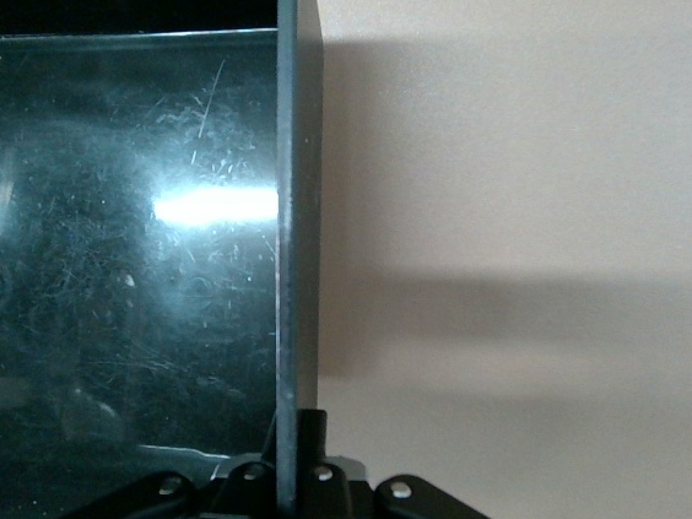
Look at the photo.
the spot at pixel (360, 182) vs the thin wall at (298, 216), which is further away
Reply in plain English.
My answer is the spot at pixel (360, 182).

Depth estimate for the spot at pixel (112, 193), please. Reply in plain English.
7.6 inches from the camera.

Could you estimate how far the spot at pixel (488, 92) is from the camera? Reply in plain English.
8.8 inches or so.

